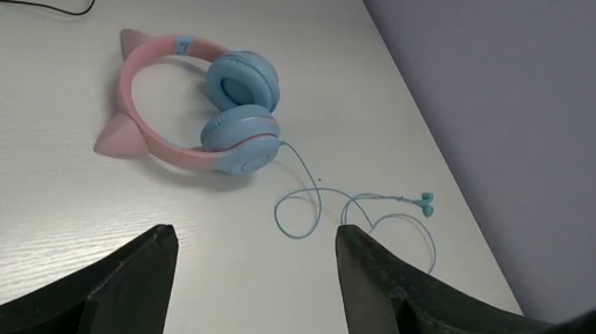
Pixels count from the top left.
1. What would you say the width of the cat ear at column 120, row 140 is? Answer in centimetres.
I'd put it at 4.8 centimetres.
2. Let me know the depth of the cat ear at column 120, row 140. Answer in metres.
Around 0.446 metres.
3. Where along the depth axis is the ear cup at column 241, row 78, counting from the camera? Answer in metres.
Maybe 0.512 metres.
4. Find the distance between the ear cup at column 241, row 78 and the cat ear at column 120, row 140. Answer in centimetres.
My estimate is 15.3 centimetres.
